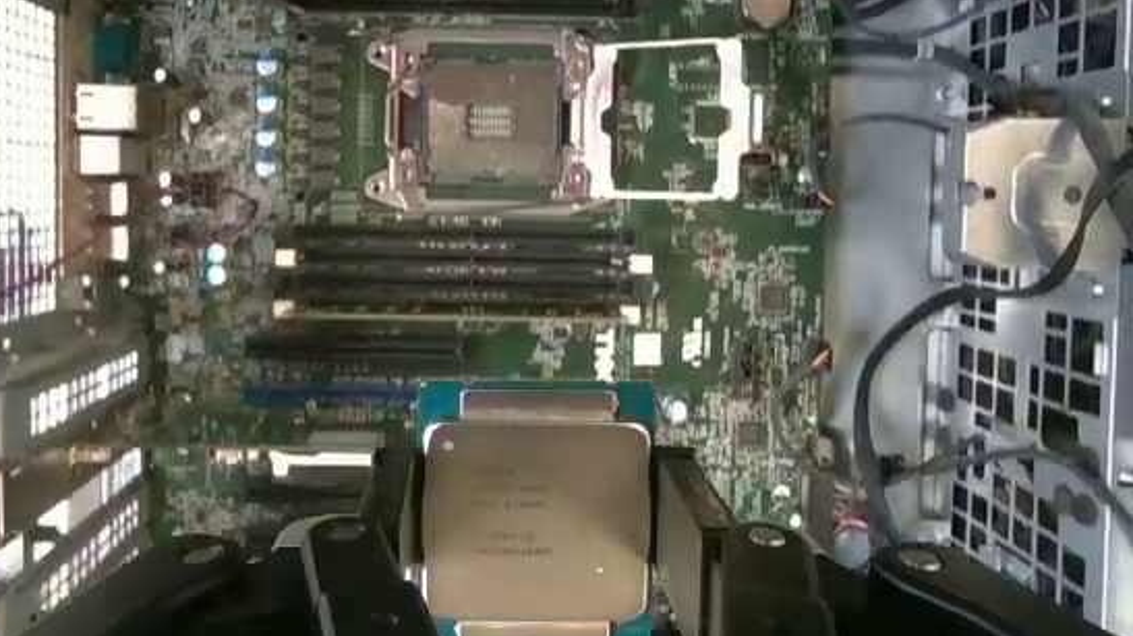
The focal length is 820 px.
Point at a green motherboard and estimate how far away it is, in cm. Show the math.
Location: (473, 141)
Endpoints: (158, 215), (821, 215)
Size in pixels = 821 - 158 = 663 px
Physical size ≈ 27.9 cm
Depth = focal length · physical size / size in pixels = 820 · 27.9 / 663 = 34.5 cm
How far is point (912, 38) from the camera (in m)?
0.359
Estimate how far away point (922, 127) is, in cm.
36.0
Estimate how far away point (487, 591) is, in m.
0.155
